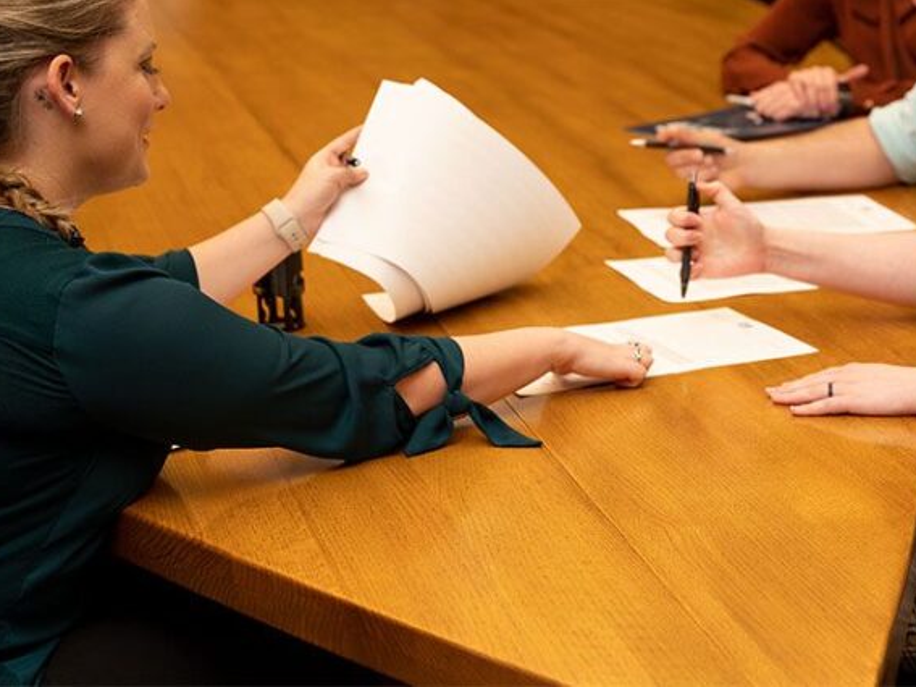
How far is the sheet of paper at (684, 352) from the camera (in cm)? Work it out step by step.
Edge pixels: (518, 393), (815, 348)
Physical size: about 30.6 cm
Size in the image = sqrt((815 - 518)^2 + (393 - 348)^2) = 300 px
Focal length: about 1830 px
Distance = focal length * physical size / size in the image = 1830 * 30.6 / 300 = 186.7 cm
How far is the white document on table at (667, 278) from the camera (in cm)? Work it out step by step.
Edge pixels: (605, 261), (792, 293)
Physical size: about 21.2 cm
Size in the image = sqrt((792 - 605)^2 + (293 - 261)^2) = 190 px
Distance = focal length * physical size / size in the image = 1830 * 21.2 / 190 = 204.2 cm
